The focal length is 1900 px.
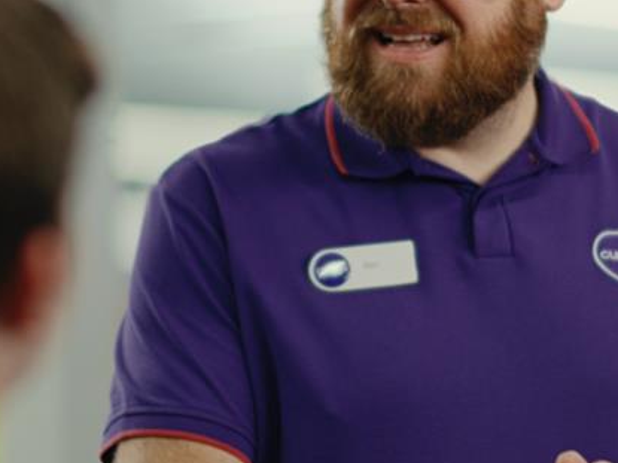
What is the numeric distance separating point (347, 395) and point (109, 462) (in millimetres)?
307

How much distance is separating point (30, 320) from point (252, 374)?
96cm

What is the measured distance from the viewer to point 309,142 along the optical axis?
2.32 metres

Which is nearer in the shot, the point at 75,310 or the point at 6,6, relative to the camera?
the point at 6,6

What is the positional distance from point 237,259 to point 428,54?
35cm

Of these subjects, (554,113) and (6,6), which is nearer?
(6,6)

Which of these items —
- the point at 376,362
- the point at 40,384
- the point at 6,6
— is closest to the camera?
the point at 6,6

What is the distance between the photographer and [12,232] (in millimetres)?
1172

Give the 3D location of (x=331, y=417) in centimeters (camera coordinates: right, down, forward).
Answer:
(2, 20, 210)

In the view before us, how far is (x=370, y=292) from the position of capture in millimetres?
2164

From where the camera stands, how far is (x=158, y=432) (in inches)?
83.5

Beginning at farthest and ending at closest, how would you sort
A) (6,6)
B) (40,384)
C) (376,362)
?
1. (40,384)
2. (376,362)
3. (6,6)

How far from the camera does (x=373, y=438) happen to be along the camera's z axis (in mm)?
2098

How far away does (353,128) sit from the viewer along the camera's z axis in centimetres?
231

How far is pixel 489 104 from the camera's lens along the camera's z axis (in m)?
2.31

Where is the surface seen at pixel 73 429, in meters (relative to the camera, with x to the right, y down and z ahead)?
(-0.50, 0.42, 4.08)

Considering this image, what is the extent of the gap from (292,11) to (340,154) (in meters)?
8.67

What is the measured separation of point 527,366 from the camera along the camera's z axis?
6.98 ft

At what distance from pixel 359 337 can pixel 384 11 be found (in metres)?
0.42

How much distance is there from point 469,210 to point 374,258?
13 cm

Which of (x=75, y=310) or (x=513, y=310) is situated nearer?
(x=513, y=310)

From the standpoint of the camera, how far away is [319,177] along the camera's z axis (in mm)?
2278

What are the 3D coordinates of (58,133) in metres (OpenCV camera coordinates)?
(-0.16, -0.06, 1.18)
